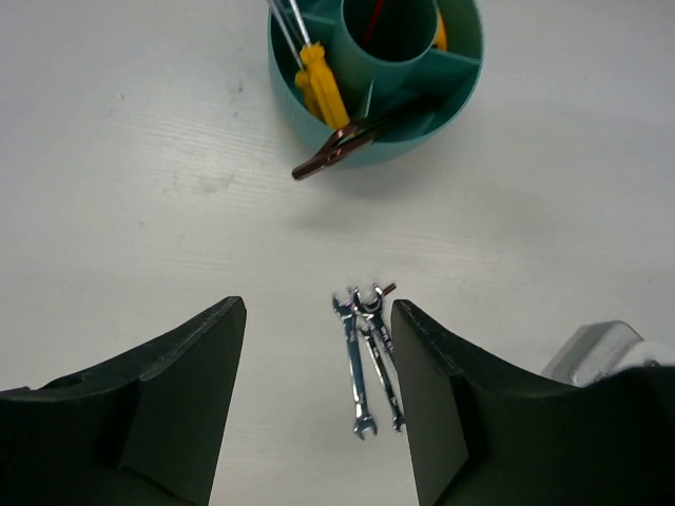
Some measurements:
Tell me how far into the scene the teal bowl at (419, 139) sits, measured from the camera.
about 10.8in
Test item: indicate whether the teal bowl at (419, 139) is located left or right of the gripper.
right
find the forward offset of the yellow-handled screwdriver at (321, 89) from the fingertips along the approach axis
about 7.2in
